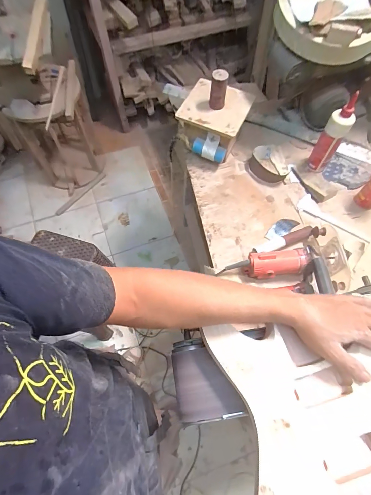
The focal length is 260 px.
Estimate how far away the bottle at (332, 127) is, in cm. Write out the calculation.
Opposite edges: (359, 91), (309, 168)
Physical span ≈ 28.3 cm
Span in pixels = sqrt((359 - 309)^2 + (168 - 91)^2) = 92 px
Distance from the camera = focal length * physical span / span in pixels = 260 * 28.3 / 92 = 80.0 cm
